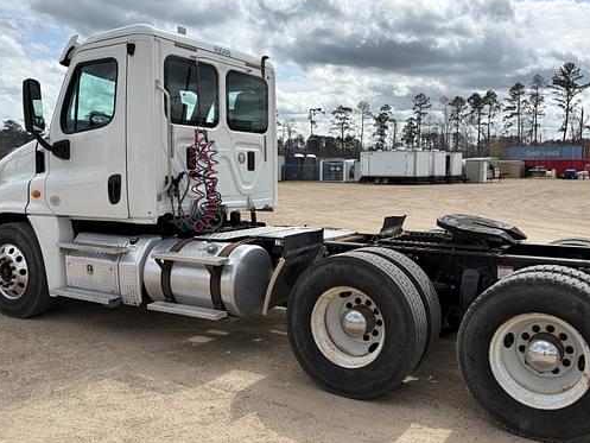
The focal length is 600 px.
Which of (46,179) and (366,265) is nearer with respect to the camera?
(366,265)

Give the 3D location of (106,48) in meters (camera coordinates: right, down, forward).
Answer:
(-1.83, -1.69, 5.89)

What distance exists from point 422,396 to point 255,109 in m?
3.79

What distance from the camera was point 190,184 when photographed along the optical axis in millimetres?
6074

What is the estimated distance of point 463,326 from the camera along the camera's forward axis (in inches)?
158

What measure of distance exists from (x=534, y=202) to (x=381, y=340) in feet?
84.0

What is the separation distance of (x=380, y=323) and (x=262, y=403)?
1.04 meters

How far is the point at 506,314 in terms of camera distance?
3.83m

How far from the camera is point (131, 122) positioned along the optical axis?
5752 millimetres

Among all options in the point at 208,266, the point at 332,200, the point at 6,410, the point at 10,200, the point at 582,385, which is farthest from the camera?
the point at 332,200

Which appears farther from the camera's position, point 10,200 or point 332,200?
point 332,200

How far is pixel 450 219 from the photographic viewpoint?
5.02 metres

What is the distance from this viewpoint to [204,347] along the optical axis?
5766 millimetres

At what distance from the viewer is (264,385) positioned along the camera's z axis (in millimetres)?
4760

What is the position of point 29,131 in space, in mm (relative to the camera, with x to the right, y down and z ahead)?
(-2650, -900, 6068)

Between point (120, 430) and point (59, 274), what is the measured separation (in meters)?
2.79

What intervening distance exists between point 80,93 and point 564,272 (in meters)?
4.85

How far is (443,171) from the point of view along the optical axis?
161ft

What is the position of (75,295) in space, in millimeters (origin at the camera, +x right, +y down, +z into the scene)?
(-2195, 736, 6080)

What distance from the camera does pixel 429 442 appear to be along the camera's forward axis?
3.78 metres

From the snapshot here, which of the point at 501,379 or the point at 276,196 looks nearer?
the point at 501,379

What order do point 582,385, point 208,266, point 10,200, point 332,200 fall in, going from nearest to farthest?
point 582,385, point 208,266, point 10,200, point 332,200

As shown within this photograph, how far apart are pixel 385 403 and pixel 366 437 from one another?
1.88ft
